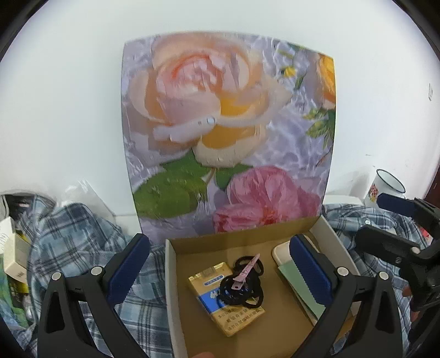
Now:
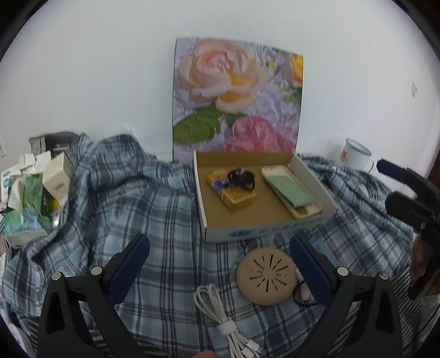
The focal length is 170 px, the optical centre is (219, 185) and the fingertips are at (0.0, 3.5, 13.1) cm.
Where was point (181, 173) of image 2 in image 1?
[153, 274]
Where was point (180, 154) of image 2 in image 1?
[151, 231]
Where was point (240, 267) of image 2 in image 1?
out of view
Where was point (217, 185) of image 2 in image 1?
[204, 301]
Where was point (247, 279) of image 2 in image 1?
out of view
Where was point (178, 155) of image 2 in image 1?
[149, 232]
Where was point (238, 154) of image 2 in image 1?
[236, 234]
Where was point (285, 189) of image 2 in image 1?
[305, 287]
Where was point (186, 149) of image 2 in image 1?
[158, 226]
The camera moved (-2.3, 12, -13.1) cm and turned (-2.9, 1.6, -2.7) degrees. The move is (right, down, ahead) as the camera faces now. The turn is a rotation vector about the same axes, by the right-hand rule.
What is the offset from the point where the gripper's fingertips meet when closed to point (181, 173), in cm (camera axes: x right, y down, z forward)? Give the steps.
Same point in image 1: (153, 274)
Lens distortion: too large to triangulate
Depth ≈ 31.5 cm
Right of the camera ≈ -7.2 cm
Down from the camera ≈ -2.3 cm
From the fingertips = (right, down, depth) − fingertips = (-7.2, -2.3, 31.5) − (0.0, 3.5, 13.1) = (-7.2, -5.8, 18.4) cm
Would the fingertips close on that exact spot? no
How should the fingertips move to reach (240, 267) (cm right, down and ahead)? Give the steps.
Same point in image 1: out of view, so can't triangulate
Depth ≈ 19.2 cm
Right of the camera ≈ 2.6 cm
Down from the camera ≈ 10.1 cm
From the fingertips = (right, down, depth) − fingertips = (2.6, 10.1, 19.2) − (0.0, 3.5, 13.1) = (2.6, 6.6, 6.1) cm
Would the fingertips close on that exact spot? no
